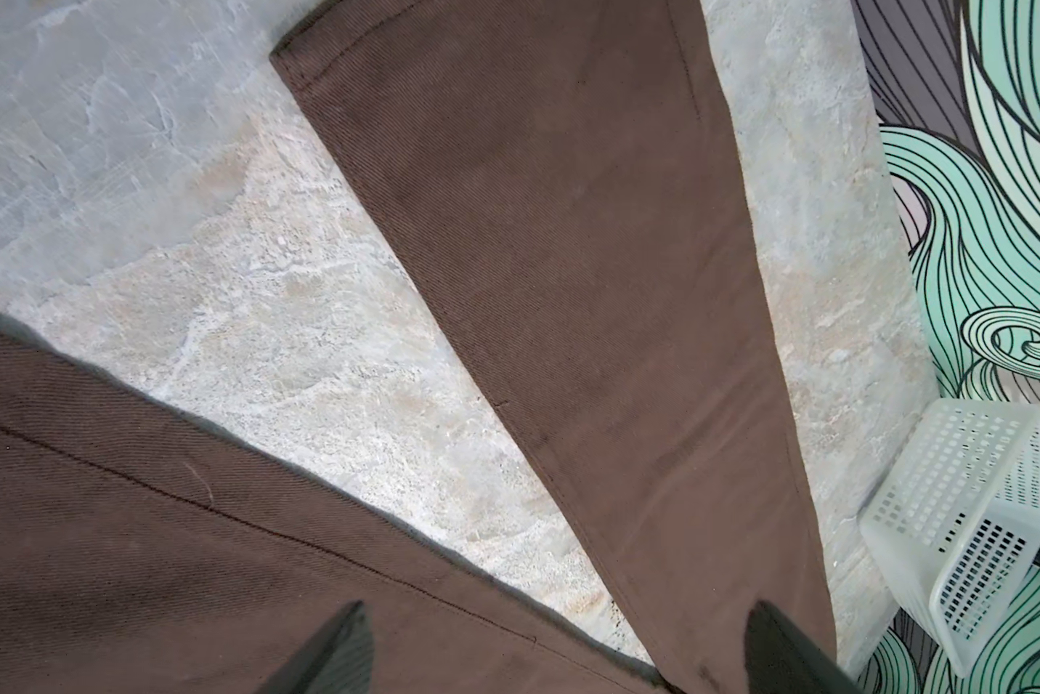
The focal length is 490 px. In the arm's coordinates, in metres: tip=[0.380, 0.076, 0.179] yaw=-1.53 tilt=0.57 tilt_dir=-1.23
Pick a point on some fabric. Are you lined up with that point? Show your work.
Fabric: pixel (502, 81)
Going straight down, the gripper lands at: (365, 359)
Error right in the image ≈ 0.076 m
Error up in the image ≈ 0.118 m
Image right, in the arm's axes = (cos(yaw), sin(yaw)) = (cos(-1.53), sin(-1.53)) = (0.041, -0.999)
Image up, in the arm's axes = (-sin(yaw), cos(yaw)) = (0.999, 0.041)
Move = error right × image right + error up × image up = 0.076 × (0.041, -0.999) + 0.118 × (0.999, 0.041) = (0.121, -0.071) m
Target = tip + move = (0.380, 0.076) + (0.121, -0.071) = (0.501, 0.005) m
Length of the move = √(0.121² + (-0.071)²) = 0.140 m
Lined up (within 0.02 m)? 0.140 ≥ 0.02, so no
